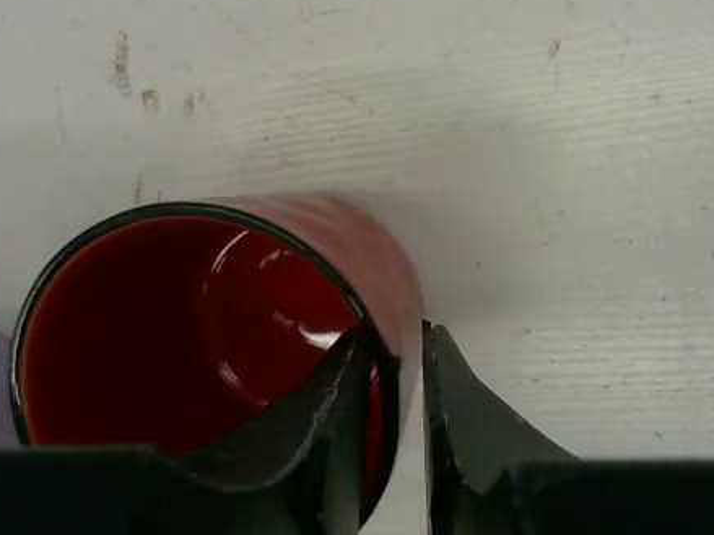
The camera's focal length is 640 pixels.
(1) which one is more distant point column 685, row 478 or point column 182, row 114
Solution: point column 182, row 114
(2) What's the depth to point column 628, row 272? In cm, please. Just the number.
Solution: 19.5
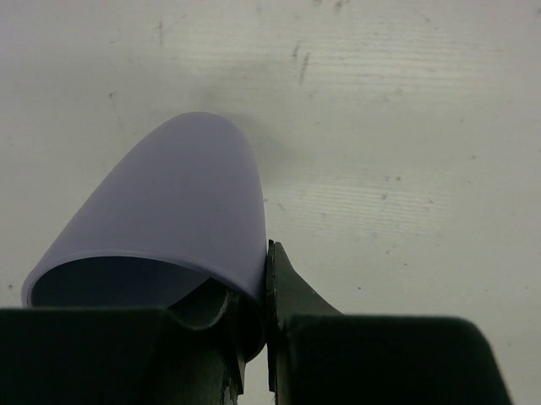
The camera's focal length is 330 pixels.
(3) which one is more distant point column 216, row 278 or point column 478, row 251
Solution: point column 478, row 251
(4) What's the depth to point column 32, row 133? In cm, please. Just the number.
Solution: 22.4
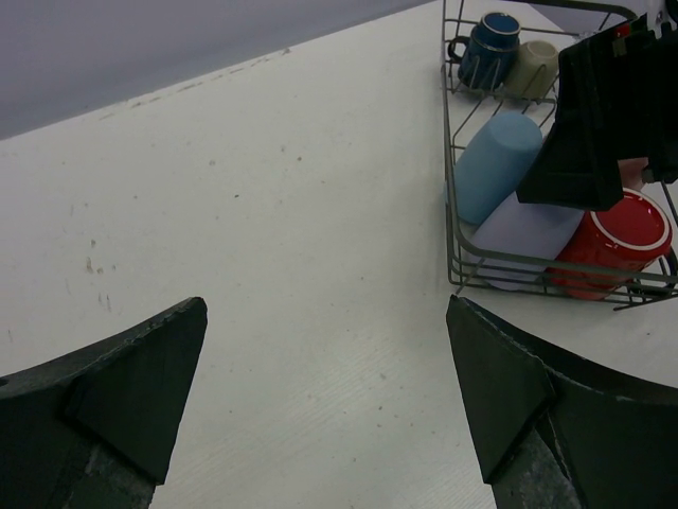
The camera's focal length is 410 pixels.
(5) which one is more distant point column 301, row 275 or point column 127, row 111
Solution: point column 127, row 111
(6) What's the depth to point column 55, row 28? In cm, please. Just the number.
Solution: 48.0
